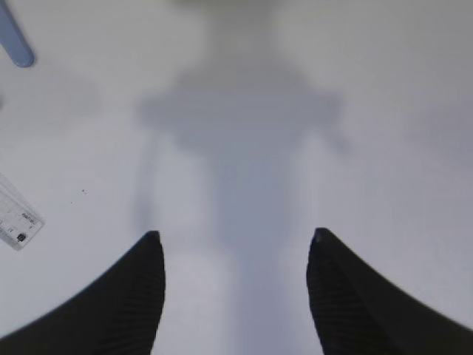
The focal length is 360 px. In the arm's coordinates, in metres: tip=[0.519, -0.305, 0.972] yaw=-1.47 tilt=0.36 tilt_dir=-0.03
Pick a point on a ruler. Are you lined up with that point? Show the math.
Ruler: pixel (20, 223)
Spot straight below the gripper: (220, 180)
Error right in the picture ≈ -0.159 m
Error up in the picture ≈ -0.031 m
Picture right, in the arm's axes = (cos(yaw), sin(yaw)) = (cos(-1.47), sin(-1.47)) = (0.101, -0.995)
Picture up, in the arm's axes = (-sin(yaw), cos(yaw)) = (0.995, 0.101)
Move = error right · picture right + error up · picture up = -0.159 · (0.101, -0.995) + (-0.031) · (0.995, 0.101) = (-0.047, 0.155) m
Goal = tip + move = (0.519, -0.305) + (-0.047, 0.155) = (0.472, -0.150) m
Length of the move = √((-0.047)² + 0.155²) = 0.162 m
Lined up (within 0.02 m)? 0.162 ≥ 0.02, so no
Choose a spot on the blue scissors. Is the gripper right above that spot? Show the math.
Blue scissors: pixel (13, 42)
Spot straight below the gripper: (220, 180)
Error right in the picture ≈ -0.162 m
Error up in the picture ≈ 0.112 m
Picture right, in the arm's axes = (cos(yaw), sin(yaw)) = (cos(-1.47), sin(-1.47)) = (0.101, -0.995)
Picture up, in the arm's axes = (-sin(yaw), cos(yaw)) = (0.995, 0.101)
Move = error right · picture right + error up · picture up = -0.162 · (0.101, -0.995) + 0.112 · (0.995, 0.101) = (0.095, 0.173) m
Goal = tip + move = (0.519, -0.305) + (0.095, 0.173) = (0.614, -0.132) m
Length of the move = √(0.095² + 0.173²) = 0.197 m
Lined up (within 0.02 m)? 0.197 ≥ 0.02, so no
